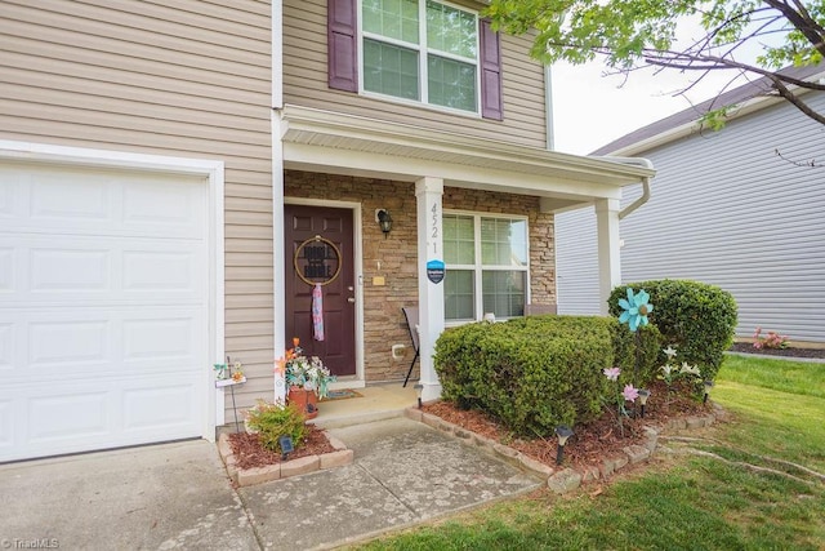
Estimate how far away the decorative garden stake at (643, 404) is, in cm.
389.3
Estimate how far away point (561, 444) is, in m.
3.100
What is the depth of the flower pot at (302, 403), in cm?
400.0
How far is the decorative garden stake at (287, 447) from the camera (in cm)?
318.2
